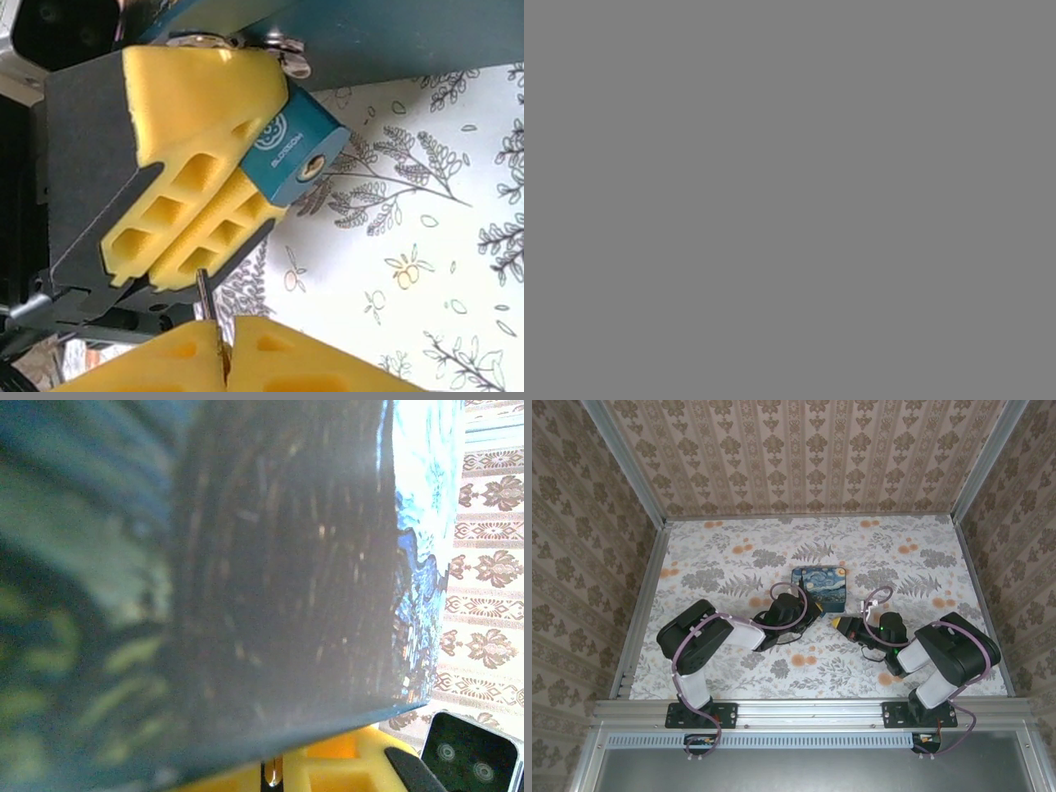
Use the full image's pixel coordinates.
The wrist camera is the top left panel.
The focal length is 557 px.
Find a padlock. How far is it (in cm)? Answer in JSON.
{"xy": [297, 152], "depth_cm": 12.4}
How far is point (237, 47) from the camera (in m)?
0.13
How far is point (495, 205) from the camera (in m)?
0.13
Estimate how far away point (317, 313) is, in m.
0.19
